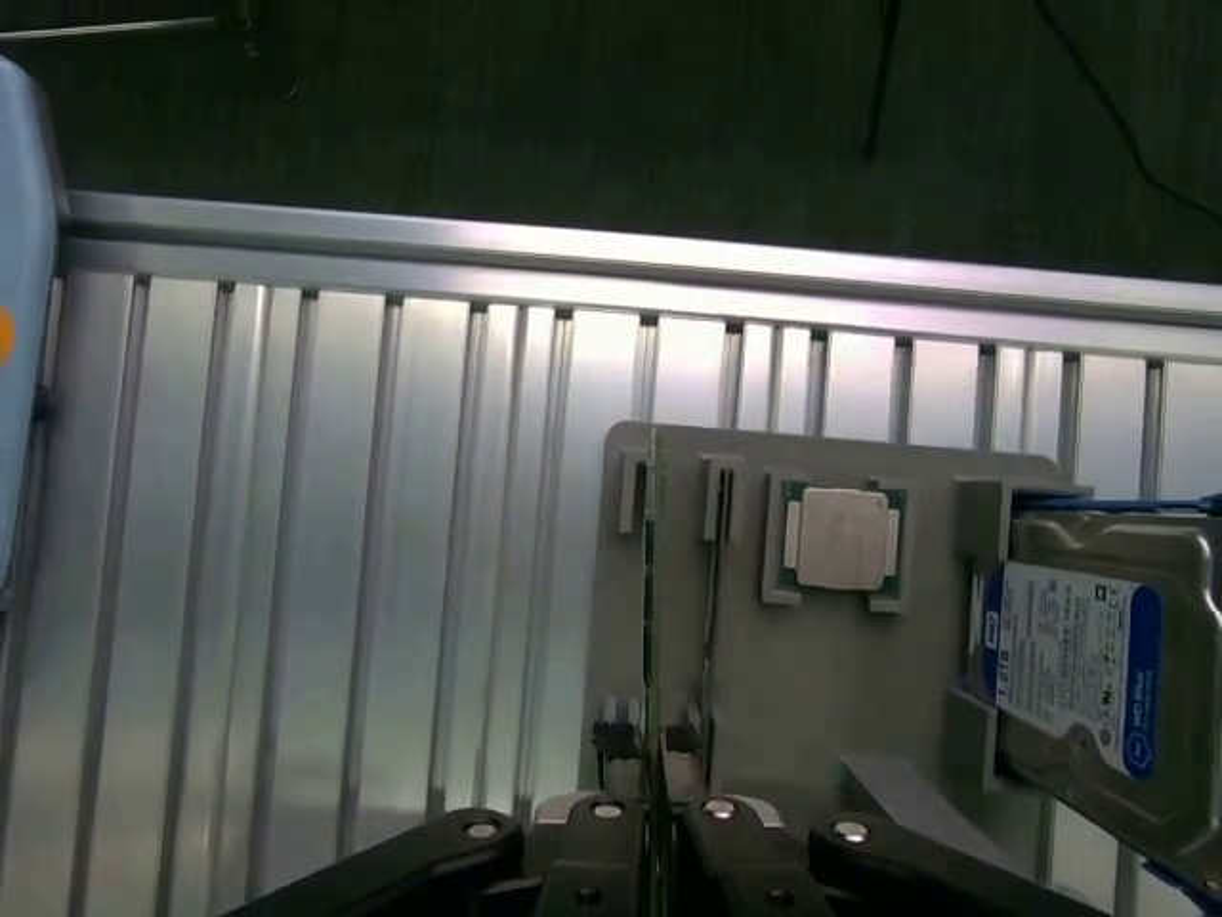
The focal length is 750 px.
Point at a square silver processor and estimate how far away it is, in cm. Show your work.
Location: (846, 526)
Edge pixels: (843, 590), (849, 489)
Apparent span = √((849 − 843)² + (590 − 489)²) = 101 px
Physical span ≈ 4.4 cm
Depth = focal length × physical span ÷ apparent span = 750 × 4.4 ÷ 101 = 32.7 cm
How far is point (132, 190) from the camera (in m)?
1.179
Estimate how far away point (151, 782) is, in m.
0.337
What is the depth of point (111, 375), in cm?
34.6
